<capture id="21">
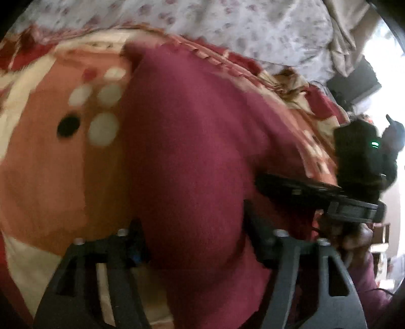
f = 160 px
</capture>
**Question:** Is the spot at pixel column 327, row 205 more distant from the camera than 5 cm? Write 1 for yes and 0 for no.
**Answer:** 1

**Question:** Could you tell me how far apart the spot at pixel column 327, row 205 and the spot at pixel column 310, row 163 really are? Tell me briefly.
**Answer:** 25.6 cm

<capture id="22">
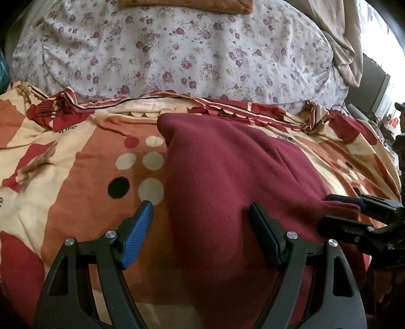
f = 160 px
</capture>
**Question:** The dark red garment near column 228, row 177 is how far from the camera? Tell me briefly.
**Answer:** Maybe 12.1 cm.

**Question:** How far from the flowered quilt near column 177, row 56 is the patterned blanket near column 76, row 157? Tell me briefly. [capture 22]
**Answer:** Straight line: 33.2 cm.

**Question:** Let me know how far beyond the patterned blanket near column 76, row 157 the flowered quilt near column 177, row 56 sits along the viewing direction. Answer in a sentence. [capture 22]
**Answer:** My estimate is 14.5 cm.

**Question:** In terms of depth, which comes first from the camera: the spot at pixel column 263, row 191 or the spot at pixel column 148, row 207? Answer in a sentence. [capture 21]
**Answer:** The spot at pixel column 148, row 207 is nearer the lens.

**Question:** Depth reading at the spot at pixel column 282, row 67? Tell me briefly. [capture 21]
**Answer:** Close to 41.0 cm.

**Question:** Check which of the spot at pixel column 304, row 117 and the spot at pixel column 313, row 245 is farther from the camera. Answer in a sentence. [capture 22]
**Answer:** The spot at pixel column 304, row 117 is more distant.

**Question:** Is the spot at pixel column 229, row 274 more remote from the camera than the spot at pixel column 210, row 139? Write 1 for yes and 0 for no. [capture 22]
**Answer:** 0

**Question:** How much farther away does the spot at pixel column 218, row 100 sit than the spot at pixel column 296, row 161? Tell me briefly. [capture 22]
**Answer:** Roughly 21.8 cm farther from the camera.

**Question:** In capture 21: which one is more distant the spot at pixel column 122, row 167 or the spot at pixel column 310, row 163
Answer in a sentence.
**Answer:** The spot at pixel column 310, row 163 lies farther out.

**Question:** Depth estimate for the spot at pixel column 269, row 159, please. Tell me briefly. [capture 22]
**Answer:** 14.5 cm, roughly.

